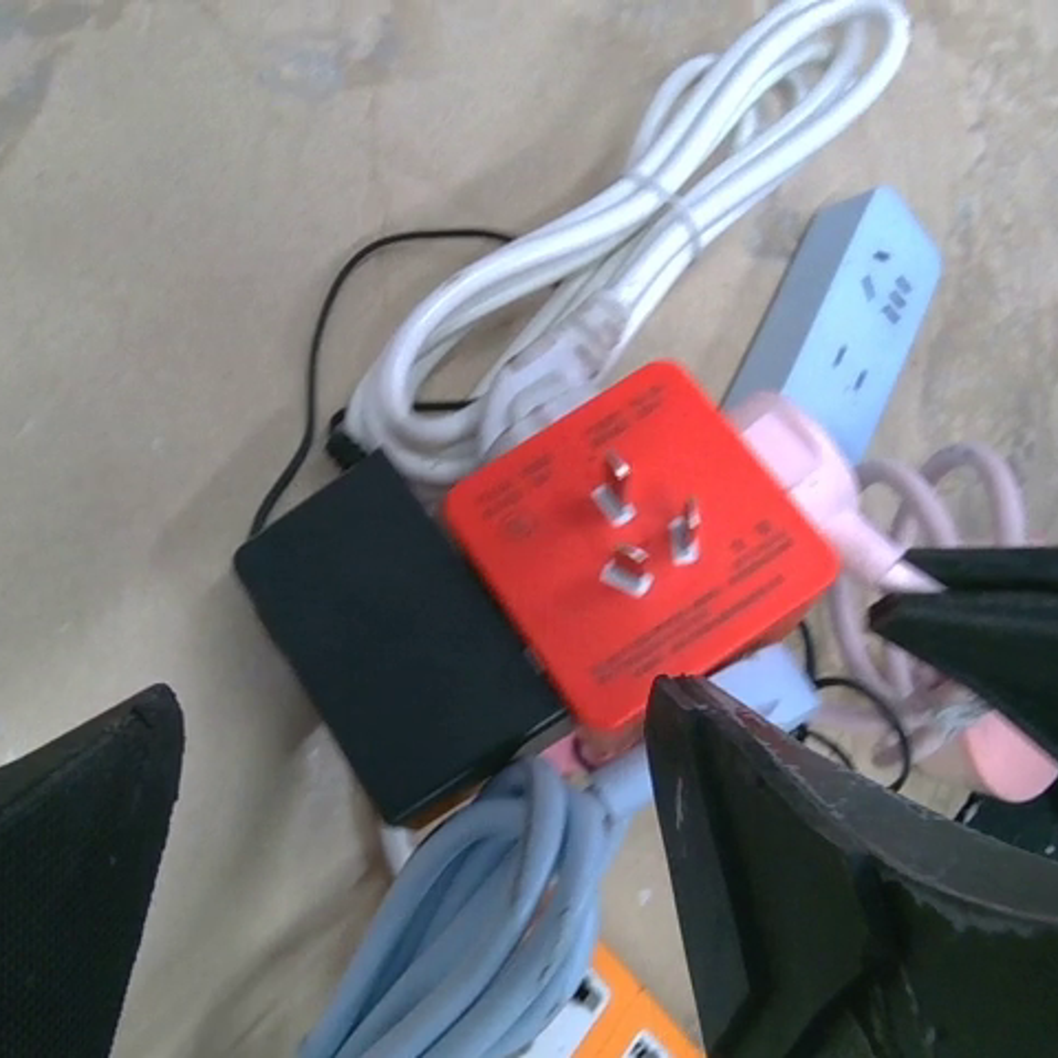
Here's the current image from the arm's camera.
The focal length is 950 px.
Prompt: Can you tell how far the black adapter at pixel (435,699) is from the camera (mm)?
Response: Approximately 187mm.

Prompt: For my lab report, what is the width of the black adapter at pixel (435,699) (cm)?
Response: About 4cm across.

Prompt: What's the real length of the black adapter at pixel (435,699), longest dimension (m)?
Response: Best guess, 0.07m.

